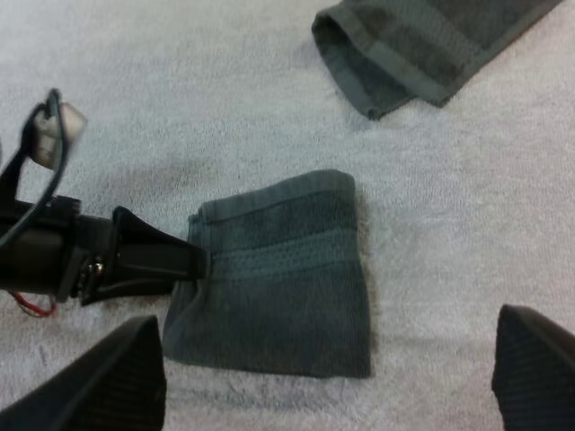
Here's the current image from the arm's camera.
> What's the distance between the point at (402, 338) and the folded towel at pixel (287, 279)?
3.8 in
> What distance is there between the point at (490, 111) and the point at (520, 46)?
2.7 in
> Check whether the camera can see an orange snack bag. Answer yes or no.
No
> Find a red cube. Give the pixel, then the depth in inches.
No red cube visible
> What is the true 3D distance from the point at (374, 70) to the point at (542, 199)?
7.0 in
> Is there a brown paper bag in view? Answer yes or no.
No
